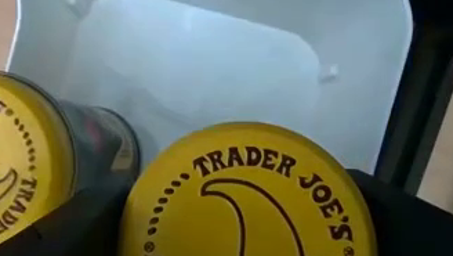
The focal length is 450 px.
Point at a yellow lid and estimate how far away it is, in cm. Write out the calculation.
Pixel: (249, 242)
Endpoints: (120, 243), (374, 241)
Apparent span = sqrt((374 - 120)^2 + (243 - 241)^2) = 254 px
True span: about 4.6 cm
Distance from the camera = focal length * true span / apparent span = 450 * 4.6 / 254 = 8.1 cm
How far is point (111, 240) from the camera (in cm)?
8.2
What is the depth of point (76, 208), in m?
0.083
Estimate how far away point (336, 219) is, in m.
0.080
